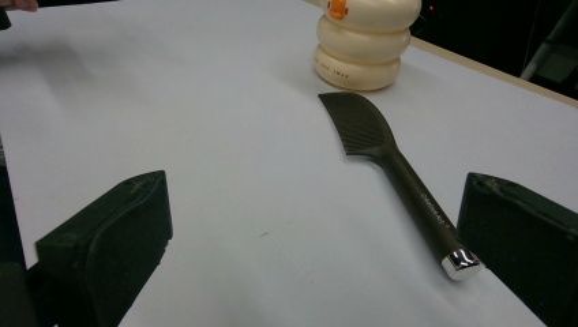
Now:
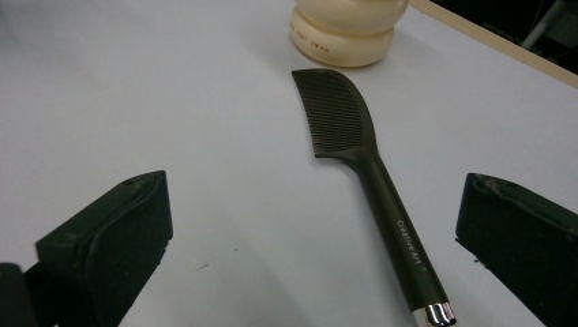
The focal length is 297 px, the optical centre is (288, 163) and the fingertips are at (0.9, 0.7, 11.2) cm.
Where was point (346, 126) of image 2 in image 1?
[369, 131]
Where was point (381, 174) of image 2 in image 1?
[403, 163]
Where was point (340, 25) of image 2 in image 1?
[356, 56]
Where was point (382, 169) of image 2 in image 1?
[403, 160]
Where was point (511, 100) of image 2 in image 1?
[509, 112]
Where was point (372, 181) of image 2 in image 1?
[396, 169]
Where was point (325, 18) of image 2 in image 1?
[343, 51]
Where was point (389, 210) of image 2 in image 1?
[412, 188]
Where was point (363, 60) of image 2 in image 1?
[377, 84]
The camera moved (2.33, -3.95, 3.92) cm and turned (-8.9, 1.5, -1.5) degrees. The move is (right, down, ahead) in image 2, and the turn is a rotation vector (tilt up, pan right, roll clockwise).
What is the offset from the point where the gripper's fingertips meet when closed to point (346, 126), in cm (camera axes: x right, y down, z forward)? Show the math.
In image 1: (369, 131)
Lens distortion: small
Corrected for the turn = (369, 131) rotated by (8.9, -1.5, 1.5) degrees = (364, 86)
Shift in y = 86 − 126 = -40 px
Pixels from centre = 86 − 163 = -77 px
Depth = (focal length × move down − pixels from centre × move ahead) / shift = (297 × (-3.95) − (-77) × 3.92) / (-40) = (-1173.15 − (-301.84)) / (-40) = -871.31 / (-40) = 21.8 cm
Right of the camera = (x − centre x) × depth / focal length = (346 − 288) × 21.8 / 297 = 4.3 cm
Down from the camera = (y − centre y) × depth / focal length = (126 − 163) × 21.8 / 297 = -2.7 cm
Offset = (right, down, depth) − fingertips = (4.3, -2.7, 21.8) − (0.9, 0.7, 11.2) = (3.4, -3.4, 10.6) cm
Between the fingers? no
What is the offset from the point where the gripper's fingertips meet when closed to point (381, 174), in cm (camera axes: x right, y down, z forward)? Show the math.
In image 1: (403, 163)
Lens distortion: small
Corrected for the turn = (403, 163) rotated by (8.9, -1.5, 1.5) degrees = (396, 120)
Shift in y = 120 − 174 = -54 px
Pixels from centre = 120 − 163 = -43 px
Depth = (focal length × move down − pixels from centre × move ahead) / shift = (297 × (-3.95) − (-43) × 3.92) / (-54) = (-1173.15 − (-168.56)) / (-54) = -1004.59 / (-54) = 18.6 cm
Right of the camera = (x − centre x) × depth / focal length = (381 − 288) × 18.6 / 297 = 5.8 cm
Down from the camera = (y − centre y) × depth / focal length = (174 − 163) × 18.6 / 297 = 0.7 cm
Offset = (right, down, depth) − fingertips = (5.8, 0.7, 18.6) − (0.9, 0.7, 11.2) = (4.9, 0.0, 7.4) cm
Between the fingers? no
